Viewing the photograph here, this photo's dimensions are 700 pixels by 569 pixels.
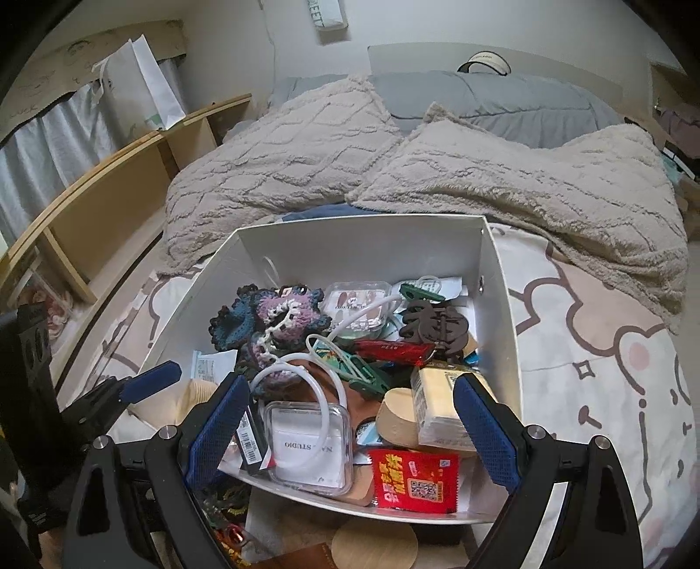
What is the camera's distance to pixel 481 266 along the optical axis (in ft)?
0.881

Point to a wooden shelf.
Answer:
(110, 197)

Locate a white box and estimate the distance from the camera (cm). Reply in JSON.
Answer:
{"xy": [363, 245], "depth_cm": 30.4}

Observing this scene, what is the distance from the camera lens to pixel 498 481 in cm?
6.2

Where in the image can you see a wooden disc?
(372, 547)

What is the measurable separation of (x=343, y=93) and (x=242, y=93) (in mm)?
727

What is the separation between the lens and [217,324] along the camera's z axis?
0.251 metres

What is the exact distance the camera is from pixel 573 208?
0.959 ft

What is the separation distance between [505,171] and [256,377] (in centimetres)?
48.3

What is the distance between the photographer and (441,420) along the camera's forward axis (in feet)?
0.420

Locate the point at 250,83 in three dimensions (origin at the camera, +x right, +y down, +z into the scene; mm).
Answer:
(-458, -981, 860)

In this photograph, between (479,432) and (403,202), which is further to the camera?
(403,202)

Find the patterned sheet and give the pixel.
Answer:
[591,350]

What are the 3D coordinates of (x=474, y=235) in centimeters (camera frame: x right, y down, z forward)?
(12.8, -6.9, 25.6)

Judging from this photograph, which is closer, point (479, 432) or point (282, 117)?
point (479, 432)

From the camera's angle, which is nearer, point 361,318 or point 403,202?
point 361,318

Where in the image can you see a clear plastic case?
(306,447)

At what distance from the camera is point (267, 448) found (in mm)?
173

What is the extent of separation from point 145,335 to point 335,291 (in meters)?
0.343

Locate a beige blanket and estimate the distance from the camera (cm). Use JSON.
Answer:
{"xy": [503, 184], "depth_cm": 35.7}

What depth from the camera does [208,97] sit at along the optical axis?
91.2cm

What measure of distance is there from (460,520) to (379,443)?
0.300ft

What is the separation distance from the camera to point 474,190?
375 millimetres
